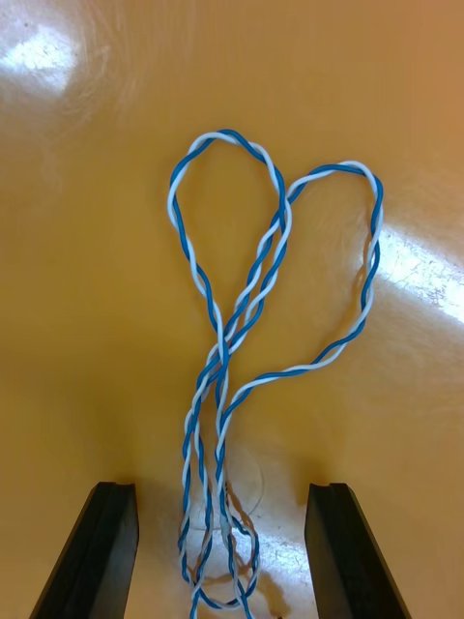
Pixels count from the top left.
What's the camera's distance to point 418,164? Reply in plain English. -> Close to 8.4 cm.
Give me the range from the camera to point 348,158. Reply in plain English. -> Approximately 8.3 cm.
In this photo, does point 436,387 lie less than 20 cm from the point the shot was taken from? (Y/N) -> Y
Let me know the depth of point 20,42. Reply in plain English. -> Its depth is about 7.6 cm.
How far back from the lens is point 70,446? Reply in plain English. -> It's about 10.2 cm away.
